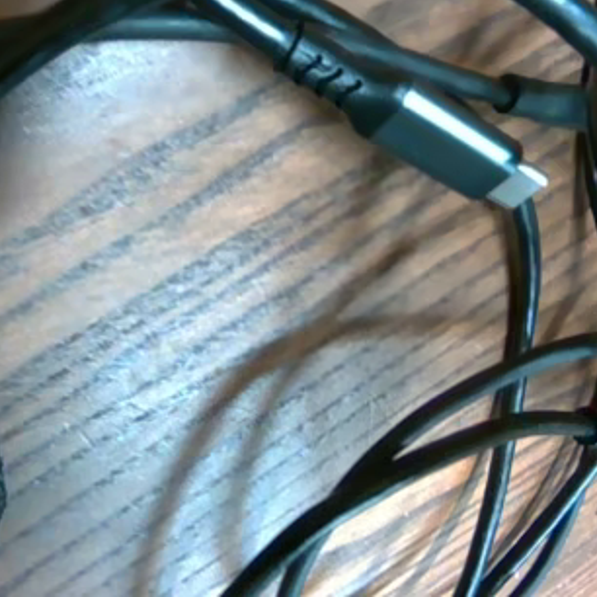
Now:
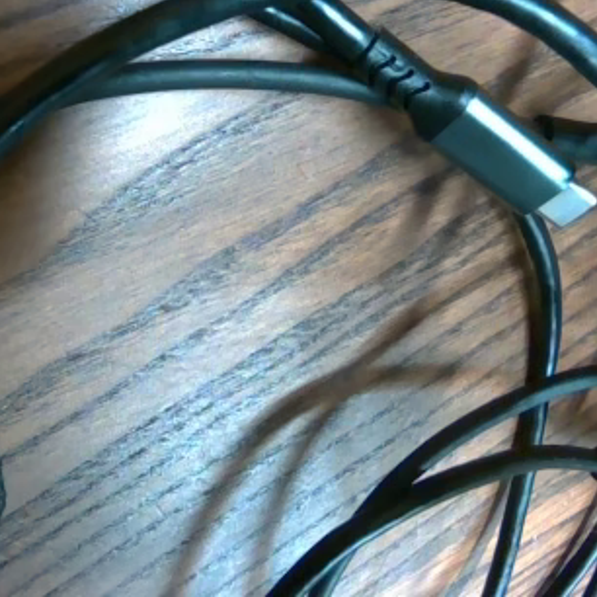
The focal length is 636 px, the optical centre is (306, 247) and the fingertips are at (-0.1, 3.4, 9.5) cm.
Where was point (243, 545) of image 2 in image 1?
[213, 513]
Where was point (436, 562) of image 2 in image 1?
[414, 524]
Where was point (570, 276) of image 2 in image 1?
[547, 225]
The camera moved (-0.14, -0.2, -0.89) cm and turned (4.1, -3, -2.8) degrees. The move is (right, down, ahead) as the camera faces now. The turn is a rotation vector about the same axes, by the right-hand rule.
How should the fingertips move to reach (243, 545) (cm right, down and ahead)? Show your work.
In image 1: (213, 513)
Lens distortion: small, but the point shifts too little to triangulate reliably
Estimated depth ≈ 12.2 cm
Right of the camera = (x - centre x) * depth / focal length = (243 - 306) * 12.2 / 636 = -1.2 cm
Down from the camera = (y - centre y) * depth / focal length = (545 - 247) * 12.2 / 636 = 5.7 cm
Offset = (right, down, depth) - fingertips = (-1.2, 5.7, 12.2) - (-0.1, 3.4, 9.5) = (-1.1, 2.3, 2.7) cm
Between the fingers? no
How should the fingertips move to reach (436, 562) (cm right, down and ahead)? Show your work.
In image 1: (414, 524)
Lens distortion: too large to triangulate
Estimated depth ≈ 14.7 cm
Right of the camera = (x - centre x) * depth / focal length = (436 - 306) * 14.7 / 636 = 3.0 cm
Down from the camera = (y - centre y) * depth / focal length = (562 - 247) * 14.7 / 636 = 7.3 cm
Offset = (right, down, depth) - fingertips = (3.0, 7.3, 14.7) - (-0.1, 3.4, 9.5) = (3.1, 3.9, 5.2) cm
Between the fingers? no
